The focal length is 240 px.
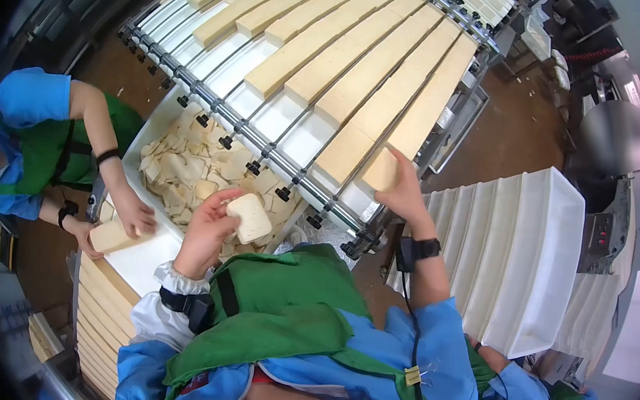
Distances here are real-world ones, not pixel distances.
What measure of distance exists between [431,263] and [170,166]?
792 mm

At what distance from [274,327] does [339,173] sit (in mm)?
344

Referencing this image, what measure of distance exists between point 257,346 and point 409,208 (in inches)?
14.28

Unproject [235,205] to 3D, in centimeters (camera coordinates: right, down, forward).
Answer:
(-14.2, 1.0, 38.8)

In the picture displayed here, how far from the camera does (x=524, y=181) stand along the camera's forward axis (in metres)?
0.633

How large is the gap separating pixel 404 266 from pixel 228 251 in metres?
0.597

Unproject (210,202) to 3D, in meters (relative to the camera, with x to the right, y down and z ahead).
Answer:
(-0.179, 0.005, 0.365)

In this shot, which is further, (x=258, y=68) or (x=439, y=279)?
(x=258, y=68)

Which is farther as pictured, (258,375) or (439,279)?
(439,279)

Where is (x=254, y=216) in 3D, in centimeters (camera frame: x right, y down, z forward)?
(-10.9, 2.8, 39.1)

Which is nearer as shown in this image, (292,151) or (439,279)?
(439,279)

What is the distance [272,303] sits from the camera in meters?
0.351

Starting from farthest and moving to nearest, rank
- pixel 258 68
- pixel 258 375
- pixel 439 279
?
1. pixel 258 68
2. pixel 439 279
3. pixel 258 375

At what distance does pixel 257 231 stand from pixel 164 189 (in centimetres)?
54.4

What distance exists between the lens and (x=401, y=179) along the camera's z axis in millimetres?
471

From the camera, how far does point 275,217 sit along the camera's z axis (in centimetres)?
80.3

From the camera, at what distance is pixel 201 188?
2.298 ft

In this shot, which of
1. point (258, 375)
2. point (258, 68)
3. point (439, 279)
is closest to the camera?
point (258, 375)

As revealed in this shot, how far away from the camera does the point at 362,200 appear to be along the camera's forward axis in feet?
1.817

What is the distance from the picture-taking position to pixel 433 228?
17.05 inches

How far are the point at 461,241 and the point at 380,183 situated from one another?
0.709 metres

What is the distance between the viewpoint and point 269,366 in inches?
7.87

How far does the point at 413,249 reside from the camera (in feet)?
1.420
